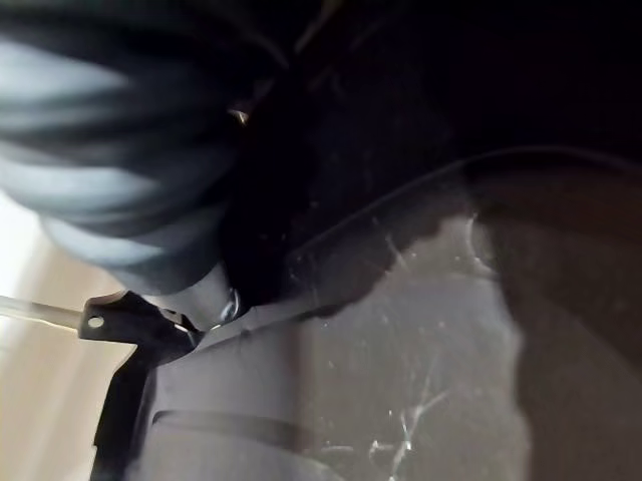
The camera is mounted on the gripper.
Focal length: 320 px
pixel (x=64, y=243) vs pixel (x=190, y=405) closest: Pixel (x=64, y=243).
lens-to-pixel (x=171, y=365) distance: 0.173 m.
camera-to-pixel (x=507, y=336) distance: 0.086 m.
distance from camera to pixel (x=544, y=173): 0.088 m.
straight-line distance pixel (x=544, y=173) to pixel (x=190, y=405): 0.170 m.
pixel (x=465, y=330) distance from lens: 0.092 m.
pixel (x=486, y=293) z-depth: 0.092 m.
